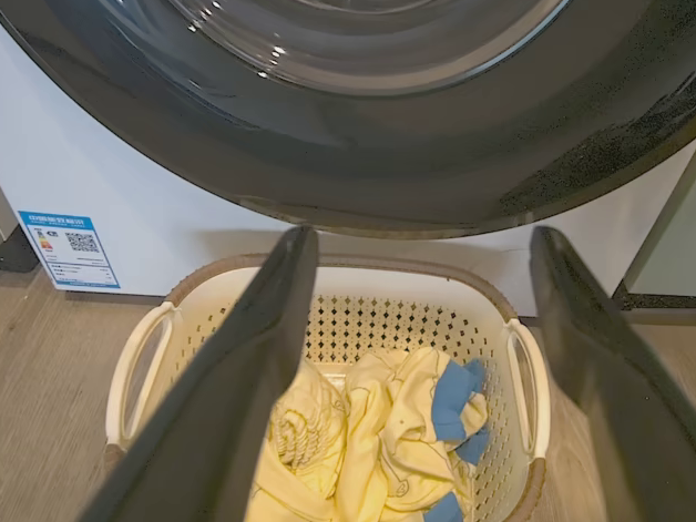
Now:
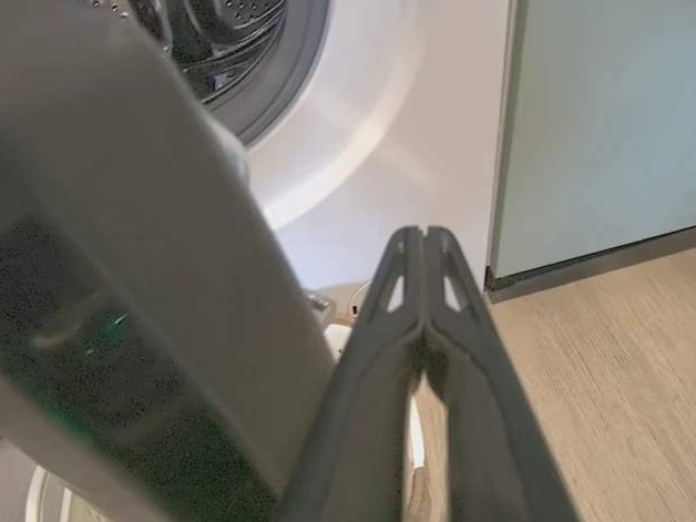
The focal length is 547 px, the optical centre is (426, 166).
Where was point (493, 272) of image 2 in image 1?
[627, 286]
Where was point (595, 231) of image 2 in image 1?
out of view
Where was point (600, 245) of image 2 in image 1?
out of view
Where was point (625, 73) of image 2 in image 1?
out of view
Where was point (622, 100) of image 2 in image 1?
out of view
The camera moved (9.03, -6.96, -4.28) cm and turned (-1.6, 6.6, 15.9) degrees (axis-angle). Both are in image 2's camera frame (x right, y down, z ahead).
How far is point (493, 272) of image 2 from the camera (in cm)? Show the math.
In image 1: (627, 286)
Lens distortion: small
Without the rotation = (627, 286) rotated by (1.6, -6.6, -15.9) degrees = (580, 218)
Shift in x = 580 - 493 = 87 px
Pixels from centre = 580 - 426 = 154 px
Depth = (focal length * move right - pixels from centre * move ahead) / shift = (547 * 9.03 - 154 * (-4.28)) / 87 = (4939.41 - (-659.12)) / 87 = 5598.53 / 87 = 64.4 cm
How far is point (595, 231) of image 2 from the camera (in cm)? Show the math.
In image 1: out of view, so can't triangulate
Estimated depth ≈ 64.4 cm
